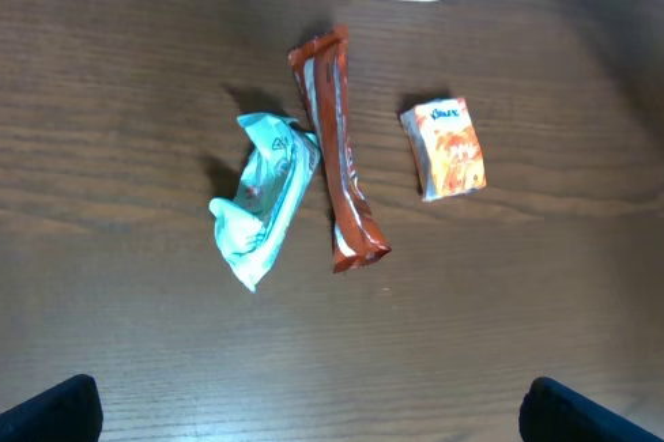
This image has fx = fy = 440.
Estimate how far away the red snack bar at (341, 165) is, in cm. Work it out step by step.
Physical size ~ 16.9 cm
Endpoints: (316, 38), (362, 265)
Size in pixels = sqrt((362 - 316)**2 + (265 - 38)**2) = 232 px
Distance = focal length * physical size / size in pixels = 440 * 16.9 / 232 = 32.1 cm
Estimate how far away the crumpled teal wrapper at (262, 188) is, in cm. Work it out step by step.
Physical size ~ 11.1 cm
Endpoints: (234, 274), (286, 117)
Size in pixels = sqrt((286 - 234)**2 + (274 - 117)**2) = 165 px
Distance = focal length * physical size / size in pixels = 440 * 11.1 / 165 = 29.6 cm
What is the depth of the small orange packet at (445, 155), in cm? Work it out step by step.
Physical size ~ 7.5 cm
Endpoints: (430, 101), (457, 195)
Size in pixels = sqrt((457 - 430)**2 + (195 - 101)**2) = 98 px
Distance = focal length * physical size / size in pixels = 440 * 7.5 / 98 = 33.7 cm
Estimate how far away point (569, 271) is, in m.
0.408
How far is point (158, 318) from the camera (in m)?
0.311
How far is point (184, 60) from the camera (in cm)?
31.8
